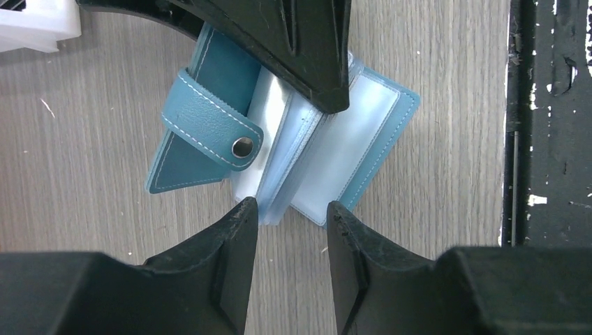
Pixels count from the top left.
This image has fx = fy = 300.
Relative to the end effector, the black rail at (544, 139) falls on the right.
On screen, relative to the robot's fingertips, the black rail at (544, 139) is higher.
